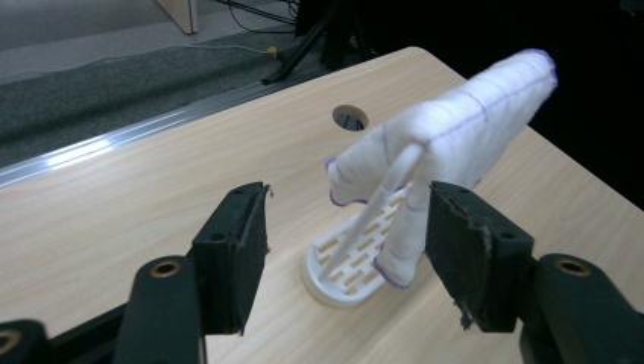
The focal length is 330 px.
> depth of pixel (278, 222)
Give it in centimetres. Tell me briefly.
Along the camera's viewing axis, pixel (278, 222) is 32.0 cm out.
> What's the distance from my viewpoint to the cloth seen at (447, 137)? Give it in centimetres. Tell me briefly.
The distance between the lens and the cloth seen at (447, 137) is 14.3 cm.
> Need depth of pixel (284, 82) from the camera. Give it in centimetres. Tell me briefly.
The z-distance from the camera to pixel (284, 82) is 141.3 cm.
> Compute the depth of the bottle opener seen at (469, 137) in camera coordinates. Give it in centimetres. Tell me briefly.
This photo doesn't show any bottle opener.
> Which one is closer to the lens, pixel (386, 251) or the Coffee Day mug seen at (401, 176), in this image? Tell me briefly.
The camera can't see the Coffee Day mug from here.
